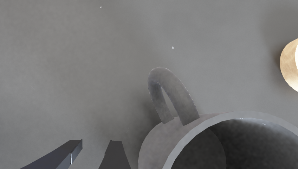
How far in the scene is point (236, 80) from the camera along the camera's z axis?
8.53 inches

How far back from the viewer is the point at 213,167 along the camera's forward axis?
197 mm

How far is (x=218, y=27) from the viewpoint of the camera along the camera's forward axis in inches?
8.82

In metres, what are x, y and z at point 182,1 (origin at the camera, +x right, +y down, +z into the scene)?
(0.033, -0.083, 0.225)

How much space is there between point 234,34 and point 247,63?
31 millimetres

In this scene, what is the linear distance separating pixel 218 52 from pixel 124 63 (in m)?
0.091

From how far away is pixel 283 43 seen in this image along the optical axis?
228 millimetres

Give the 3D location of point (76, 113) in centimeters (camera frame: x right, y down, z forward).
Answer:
(-6.3, 2.5, 19.7)

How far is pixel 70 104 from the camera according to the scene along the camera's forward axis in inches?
7.80

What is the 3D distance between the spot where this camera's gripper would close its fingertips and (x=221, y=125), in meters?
0.094

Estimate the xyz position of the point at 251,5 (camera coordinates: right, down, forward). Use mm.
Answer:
(105, -81, 231)

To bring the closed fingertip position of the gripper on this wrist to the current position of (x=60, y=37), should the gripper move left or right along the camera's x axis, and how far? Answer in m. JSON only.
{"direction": "left", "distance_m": 0.054}

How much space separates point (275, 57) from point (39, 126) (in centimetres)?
23.0

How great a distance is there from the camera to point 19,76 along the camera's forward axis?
0.198 m

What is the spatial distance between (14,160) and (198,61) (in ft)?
0.597

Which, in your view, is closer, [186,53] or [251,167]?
[251,167]

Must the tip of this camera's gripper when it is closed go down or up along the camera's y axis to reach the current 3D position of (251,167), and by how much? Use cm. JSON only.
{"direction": "down", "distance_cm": 2.8}

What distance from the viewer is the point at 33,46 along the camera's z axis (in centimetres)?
20.3

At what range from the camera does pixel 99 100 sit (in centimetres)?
20.1

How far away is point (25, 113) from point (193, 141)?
5.79 inches

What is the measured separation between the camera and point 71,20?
8.28 inches

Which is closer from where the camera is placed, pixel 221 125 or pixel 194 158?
pixel 221 125

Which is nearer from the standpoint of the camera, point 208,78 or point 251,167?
point 251,167

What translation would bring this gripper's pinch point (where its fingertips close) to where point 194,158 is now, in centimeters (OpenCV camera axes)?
(6.6, 3.4, 8.3)
